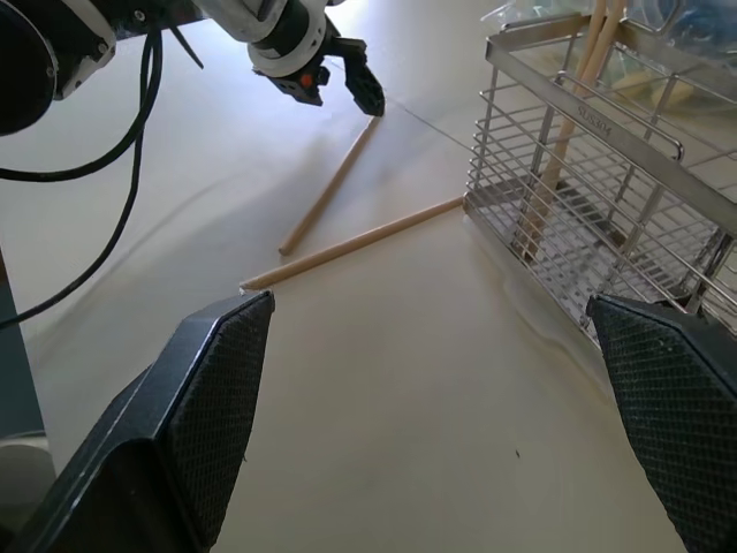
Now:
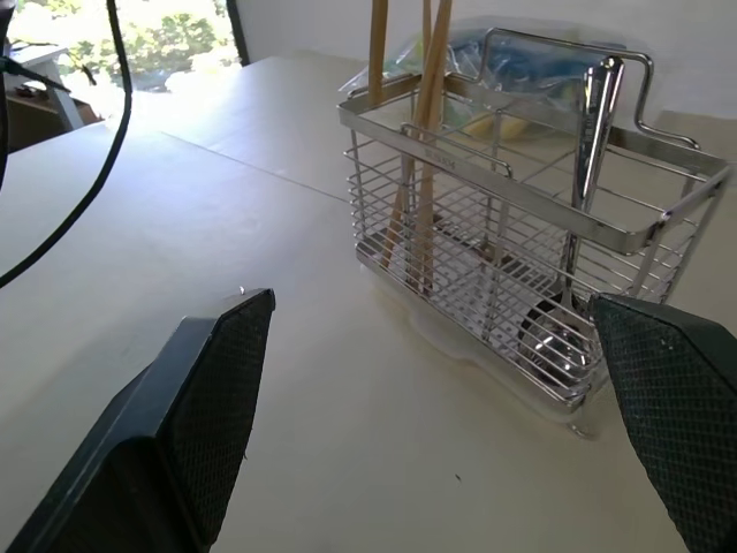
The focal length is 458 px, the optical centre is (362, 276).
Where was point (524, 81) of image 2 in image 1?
[705, 41]
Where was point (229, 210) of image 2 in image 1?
[342, 130]
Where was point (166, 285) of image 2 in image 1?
[270, 193]
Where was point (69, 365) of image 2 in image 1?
[173, 250]
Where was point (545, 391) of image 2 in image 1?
hidden
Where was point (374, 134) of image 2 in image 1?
[522, 77]
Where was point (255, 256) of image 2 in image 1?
[359, 183]
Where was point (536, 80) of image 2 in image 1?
[721, 42]
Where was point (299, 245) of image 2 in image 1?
[406, 182]
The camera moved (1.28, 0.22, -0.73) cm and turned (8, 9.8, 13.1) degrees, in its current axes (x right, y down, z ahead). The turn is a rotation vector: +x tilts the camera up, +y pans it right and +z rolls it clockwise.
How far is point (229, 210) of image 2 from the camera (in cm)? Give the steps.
Same point in image 1: (342, 130)
Lens distortion: small
Corrected for the turn = (342, 130) rotated by (-8, -9.8, -13.1) degrees = (239, 212)
Disparity in x = 239 - 229 = 10 px
Pixels from centre = 239 - 362 = -123 px
Depth = (focal length * move right - pixels from centre * move ahead) / disparity = (458 * 1.28 - (-123) * (-0.73)) / 10 = (586.24 - 89.79) / 10 = 496.45 / 10 = 49.6 cm
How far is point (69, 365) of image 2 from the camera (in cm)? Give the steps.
Same point in image 1: (173, 250)
Lens distortion: small
Corrected for the turn = (173, 250) rotated by (-8, -9.8, -13.1) degrees = (78, 372)
Disparity in x = 78 - 69 = 9 px, too small to triangulate
Estimated depth ~ 33.3 cm
